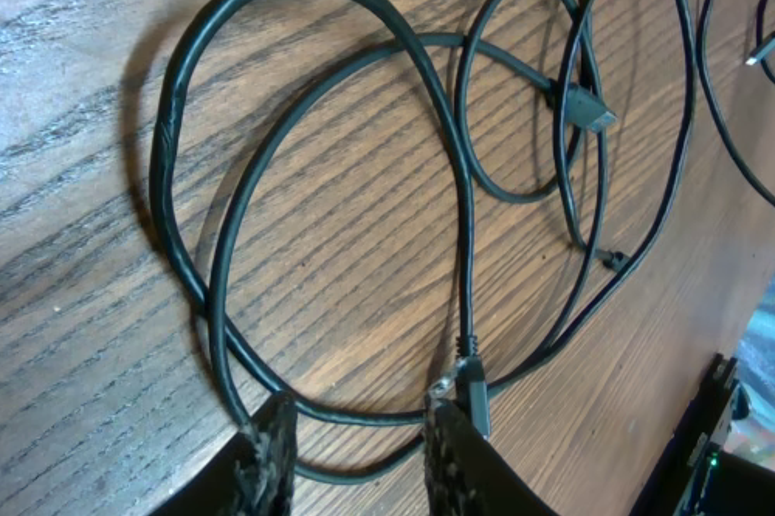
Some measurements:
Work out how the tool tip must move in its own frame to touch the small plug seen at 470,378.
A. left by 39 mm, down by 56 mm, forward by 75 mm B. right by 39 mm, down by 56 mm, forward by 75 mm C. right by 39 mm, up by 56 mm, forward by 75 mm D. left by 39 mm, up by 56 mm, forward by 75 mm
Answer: B. right by 39 mm, down by 56 mm, forward by 75 mm
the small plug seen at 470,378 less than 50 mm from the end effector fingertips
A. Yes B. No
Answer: B. No
